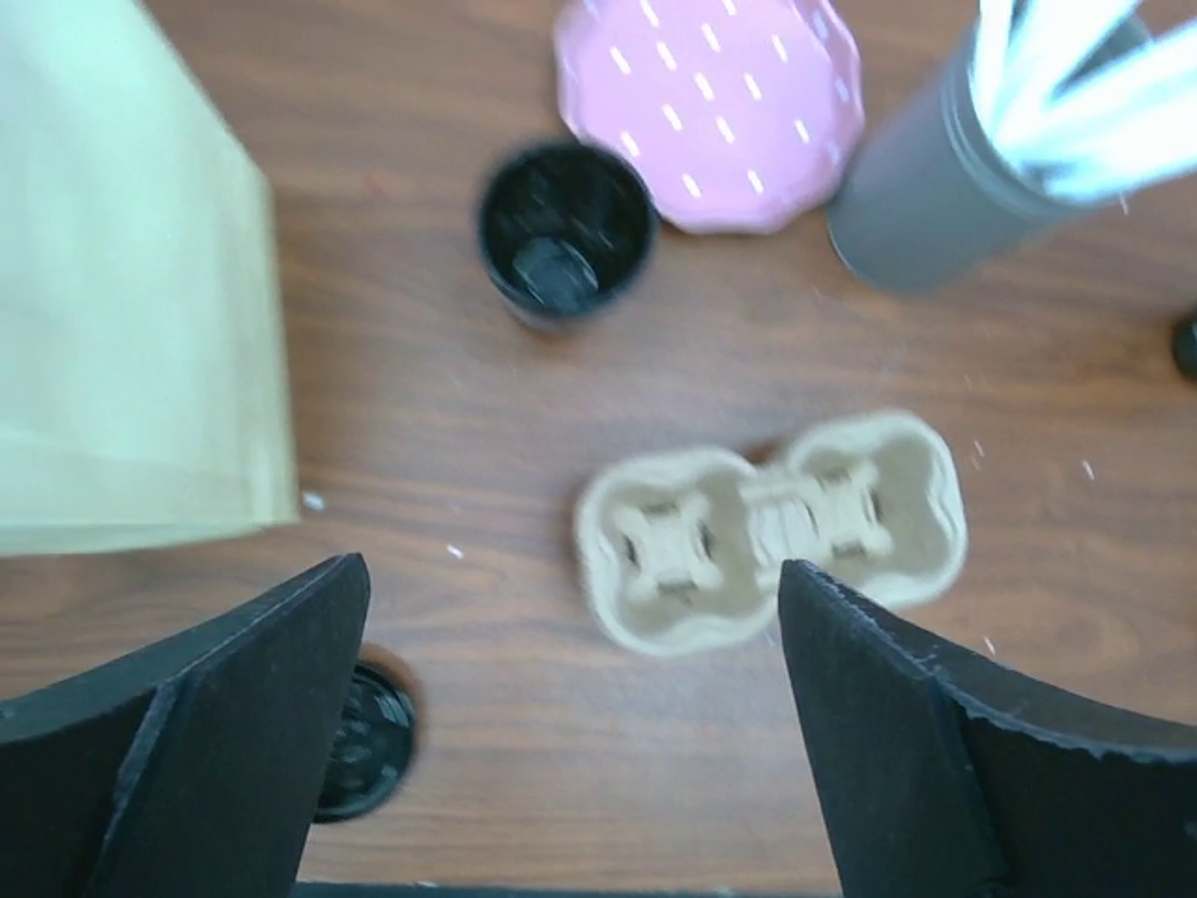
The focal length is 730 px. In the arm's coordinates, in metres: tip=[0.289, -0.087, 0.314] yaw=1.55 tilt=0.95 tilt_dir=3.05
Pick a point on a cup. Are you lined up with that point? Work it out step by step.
Cup: pixel (567, 219)
Spot straight below the gripper: (537, 546)
Gap right in the image ≈ 0.014 m
Gap up in the image ≈ 0.187 m
Image right, in the arm's axes = (cos(yaw), sin(yaw)) = (cos(1.55), sin(1.55)) = (0.021, 1.000)
Image up, in the arm's axes = (-sin(yaw), cos(yaw)) = (-1.000, 0.021)
Move = gap right * image right + gap up * image up = 0.014 * (0.021, 1.000) + 0.187 * (-1.000, 0.021) = (-0.187, 0.018) m
New position = tip + move = (0.289, -0.087) + (-0.187, 0.018) = (0.102, -0.069) m
Distance to move = sqrt((-0.187)^2 + 0.018^2) = 0.188 m
Lined up (within 0.02 m)? 0.188 >= 0.02, so no
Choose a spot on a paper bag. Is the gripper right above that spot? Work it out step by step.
Paper bag: pixel (146, 416)
Spot straight below the gripper: (537, 546)
Gap right in the image ≈ -0.144 m
Gap up in the image ≈ 0.049 m
Image right, in the arm's axes = (cos(yaw), sin(yaw)) = (cos(1.55), sin(1.55)) = (0.021, 1.000)
Image up, in the arm's axes = (-sin(yaw), cos(yaw)) = (-1.000, 0.021)
Move = gap right * image right + gap up * image up = -0.144 * (0.021, 1.000) + 0.049 * (-1.000, 0.021) = (-0.052, -0.143) m
New position = tip + move = (0.289, -0.087) + (-0.052, -0.143) = (0.237, -0.230) m
Distance to move = sqrt((-0.052)^2 + (-0.143)^2) = 0.152 m
Lined up (within 0.02 m)? 0.152 >= 0.02, so no
